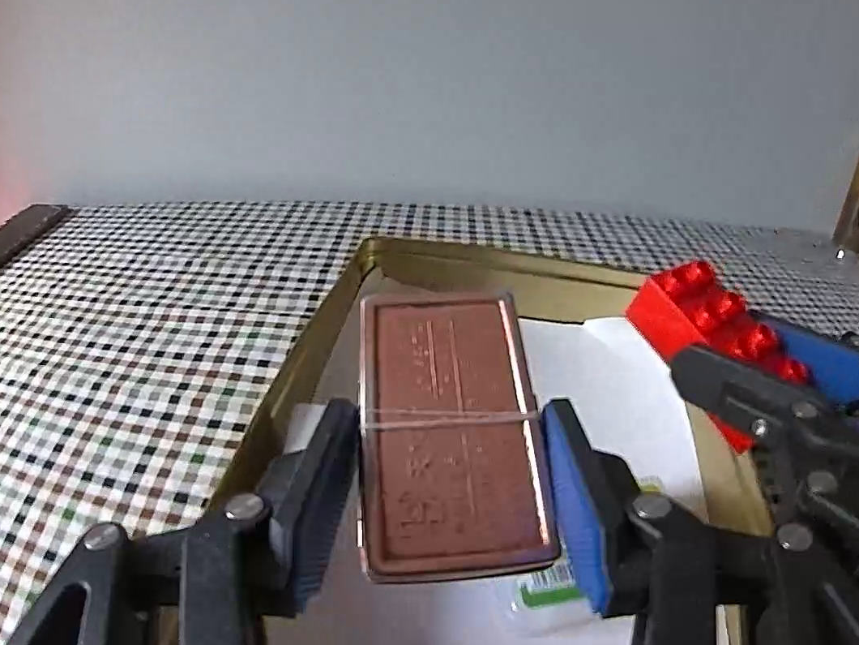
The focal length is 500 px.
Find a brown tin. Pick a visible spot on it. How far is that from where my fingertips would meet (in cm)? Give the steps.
Where the fingertips would meet: pixel (448, 413), depth ~ 13.1 cm
Brown tin: pixel (455, 469), depth ~ 10.4 cm
Forward = object depth - fingertip depth = 10.4 - 13.1 = -2.7 cm
Right of the fingertips ~ 0.2 cm
Down from the fingertips ~ 0.6 cm
Distance = sqrt(forward**2 + right**2 + down**2) = sqrt((-2.7)**2 + 0.2**2 + 0.6**2) = 2.8 cm
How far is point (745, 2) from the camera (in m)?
0.38
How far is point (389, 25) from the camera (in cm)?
39.6
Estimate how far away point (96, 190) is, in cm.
44.3
